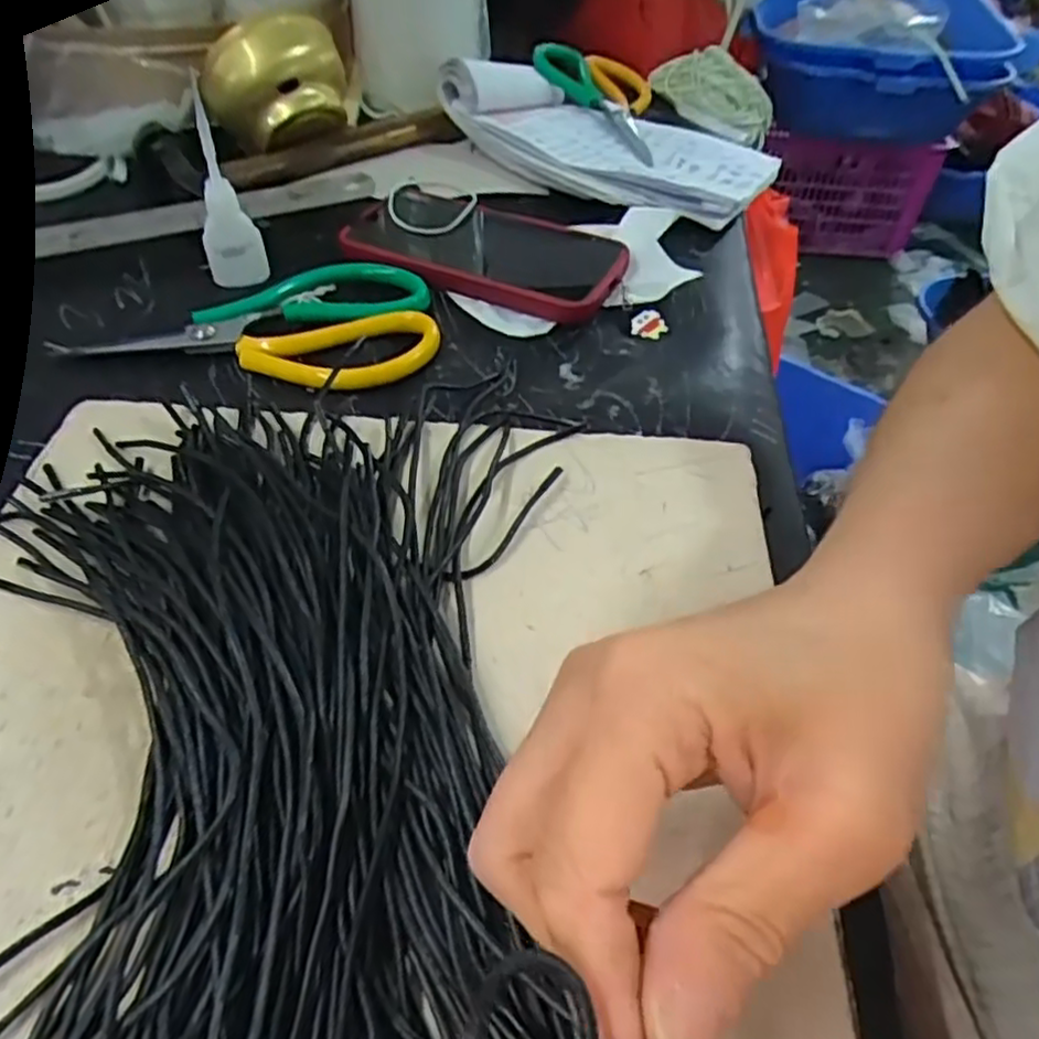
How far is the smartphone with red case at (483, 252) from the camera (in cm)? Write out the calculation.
Endpoints: (361, 214), (615, 290)
Physical span ≈ 16.0 cm
Span in pixels = √((615 - 361)² + (290 - 214)²) = 265 px
Focal length ≈ 780 px
Depth = focal length · physical span / span in pixels = 780 · 16.0 / 265 = 47.1 cm
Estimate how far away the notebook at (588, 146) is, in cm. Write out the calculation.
Endpoints: (439, 69), (767, 188)
Physical span ≈ 24.6 cm
Span in pixels = √((767 - 439)² + (188 - 69)²) = 349 px
Depth = focal length · physical span / span in pixels = 780 · 24.6 / 349 = 55.0 cm
